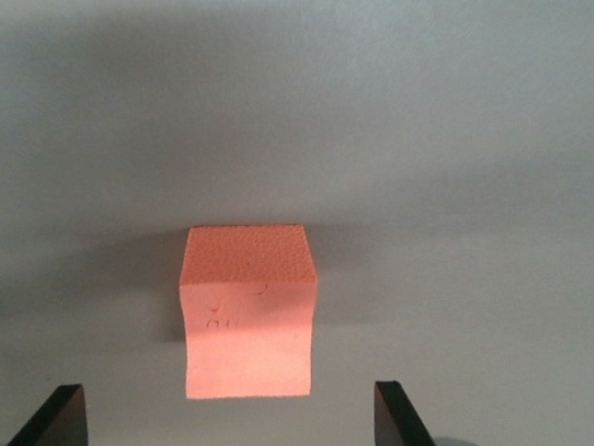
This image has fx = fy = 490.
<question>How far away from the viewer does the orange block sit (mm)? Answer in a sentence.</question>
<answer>That's 204 mm.</answer>
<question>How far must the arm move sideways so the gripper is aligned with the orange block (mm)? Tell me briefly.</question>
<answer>5 mm to the right or so.</answer>
